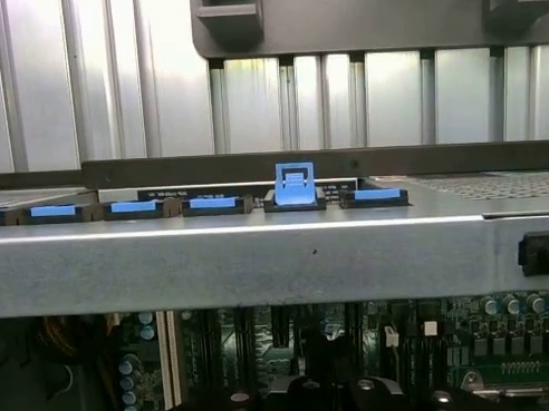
Seen from the camera, the spot at pixel x=34, y=164 lies at a depth of 27 centimeters.
As far as I can tell, the spot at pixel x=378, y=279 is 9 centimeters from the camera.
As far as I can tell, the spot at pixel x=167, y=97 is 26 centimeters from the camera.
The difference in camera distance, the spot at pixel x=538, y=7 minus the spot at pixel x=247, y=296, is 12 centimeters.
The distance separating the spot at pixel x=538, y=7 and the spot at pixel x=439, y=271 is roughly 19 centimeters.
The range from the camera to the spot at pixel x=439, y=271 is 9 centimeters.
From where the picture was taken, the spot at pixel x=512, y=198 is about 11 centimeters away.
